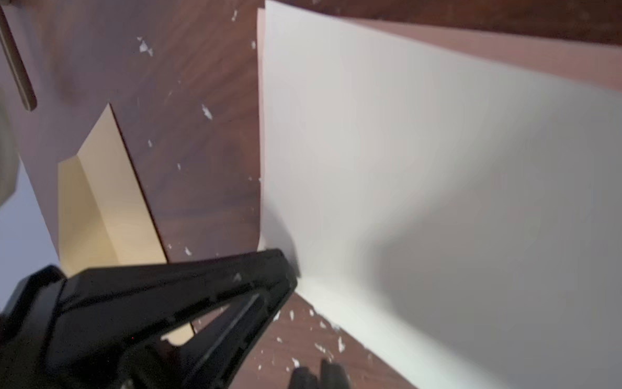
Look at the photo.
Tell me the distance from the camera to point 291,379. (Unit: mm) Roughly is fine. Digits only.
89
Determine whether point 87,116 is located at a distance greater than 700 millimetres from the camera.
No.
how far away is point 150,222 from the camera in this shot
(Unit: mm) Roughly is fine. Digits only.
238
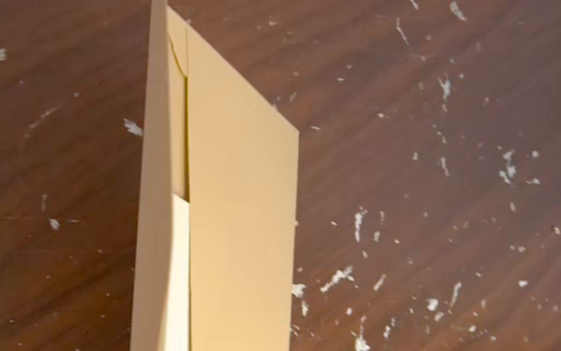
Tell me the distance from the camera to point 367,106. (Unit: mm) Roughly is fine. Digits only.
257
Determine whether point 84,148 is located at a distance greater than 400 millimetres from the camera.
No.
how far away is point 456,270 from the camera in this shot
(Unit: mm) Roughly is fine. Digits only.
300
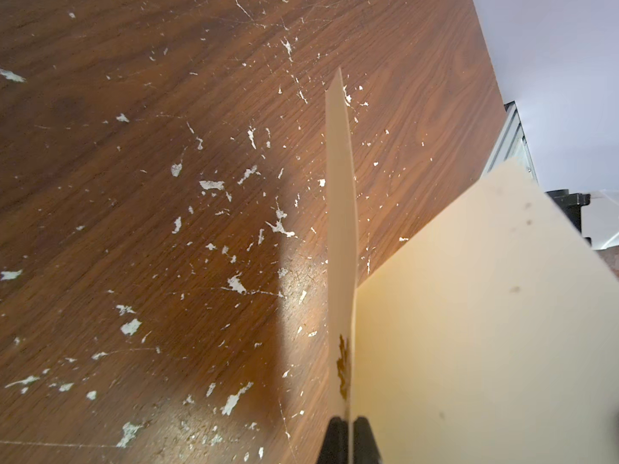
Tell me the distance from the camera to point 263,83. (Unit: mm) Roughly is fine. Digits only.
245
Determine whether point 328,453 is located at a distance greater than 56 millimetres from the camera.
Yes.
how far away is point 218,139 from the camera in this shot
(Unit: mm) Roughly is fine. Digits only.
221
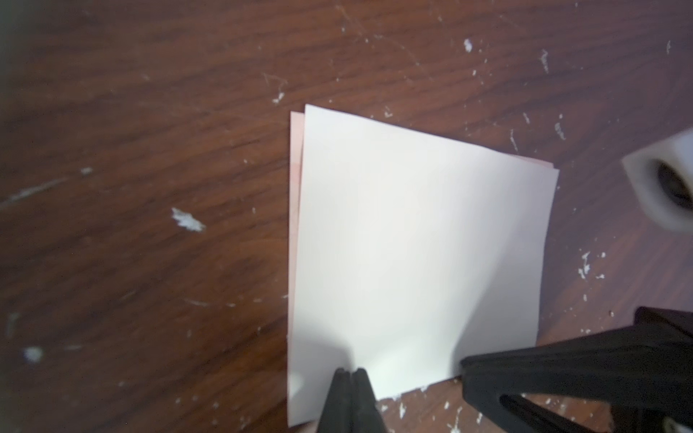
Tell me the distance from the camera to point 469,17. (Unit: mm) Roughly is fine. Digits only.
110
Determine whether point 584,155 is located at a distance greater than 60 millimetres from the camera.
Yes.
how far away is point 407,397 from the camera in this shot
(Unit: mm) Roughly is fine. Digits only.
107
